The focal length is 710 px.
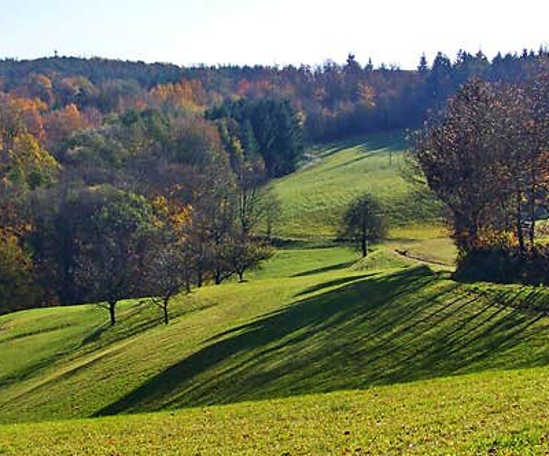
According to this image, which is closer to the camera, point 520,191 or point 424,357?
point 424,357

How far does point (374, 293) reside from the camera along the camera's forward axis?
43.1m

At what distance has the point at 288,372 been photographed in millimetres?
31907

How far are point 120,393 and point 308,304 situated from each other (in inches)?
578

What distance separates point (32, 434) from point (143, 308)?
36.3 meters

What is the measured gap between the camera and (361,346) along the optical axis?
1333 inches

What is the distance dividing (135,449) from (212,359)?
1655 centimetres

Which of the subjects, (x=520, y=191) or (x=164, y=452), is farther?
(x=520, y=191)

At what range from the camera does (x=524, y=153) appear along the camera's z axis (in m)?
47.1

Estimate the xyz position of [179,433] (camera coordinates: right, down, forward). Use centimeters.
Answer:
(-300, 648, 2183)

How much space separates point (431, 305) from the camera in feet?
125

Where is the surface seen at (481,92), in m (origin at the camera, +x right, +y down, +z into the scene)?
(14.55, -9.40, 51.67)

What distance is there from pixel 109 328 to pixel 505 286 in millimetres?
30576

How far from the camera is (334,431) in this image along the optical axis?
64.5 feet

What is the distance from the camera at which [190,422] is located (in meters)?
23.7

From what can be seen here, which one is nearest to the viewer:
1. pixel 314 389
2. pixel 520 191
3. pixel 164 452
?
pixel 164 452

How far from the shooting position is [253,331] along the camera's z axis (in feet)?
134

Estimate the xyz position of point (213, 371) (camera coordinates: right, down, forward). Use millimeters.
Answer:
(-3008, 7098, 34364)

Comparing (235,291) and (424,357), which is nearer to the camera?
(424,357)

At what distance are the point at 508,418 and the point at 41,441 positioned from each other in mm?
14522

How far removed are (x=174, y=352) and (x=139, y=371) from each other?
321cm

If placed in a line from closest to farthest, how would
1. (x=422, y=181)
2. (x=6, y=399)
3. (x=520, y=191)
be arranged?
1. (x=6, y=399)
2. (x=520, y=191)
3. (x=422, y=181)

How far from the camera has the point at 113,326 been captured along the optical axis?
183 feet
